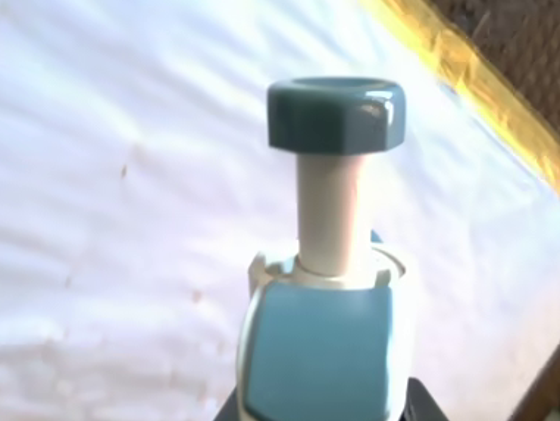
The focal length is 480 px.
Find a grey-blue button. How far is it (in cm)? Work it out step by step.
Location: (335, 115)
Edge pixels: (268, 116), (404, 116)
Apparent size = 404 - 268 = 136 px
Physical size ≈ 2.0 cm
Distance = focal length · physical size / apparent size = 480 · 2.0 / 136 = 7.1 cm
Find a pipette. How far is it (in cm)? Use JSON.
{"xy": [324, 334], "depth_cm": 6.9}
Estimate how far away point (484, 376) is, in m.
1.044
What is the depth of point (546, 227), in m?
0.932
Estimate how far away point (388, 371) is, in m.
0.066
